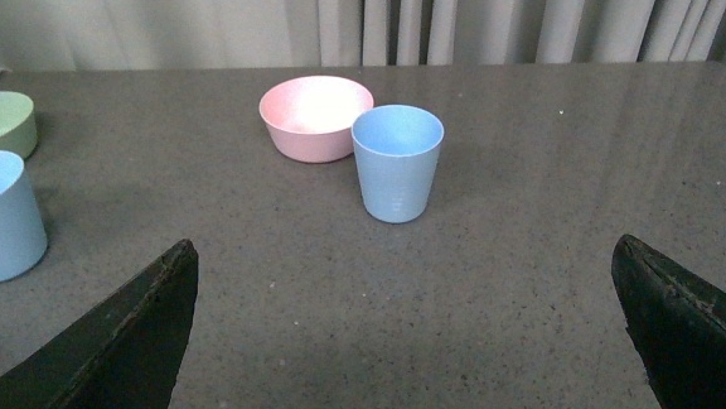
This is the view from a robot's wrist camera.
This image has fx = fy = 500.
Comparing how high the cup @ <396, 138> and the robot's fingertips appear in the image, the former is higher.
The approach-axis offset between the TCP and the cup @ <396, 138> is 319 mm.
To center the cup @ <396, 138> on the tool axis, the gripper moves 22 mm right and 158 mm down.
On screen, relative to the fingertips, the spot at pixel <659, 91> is higher.
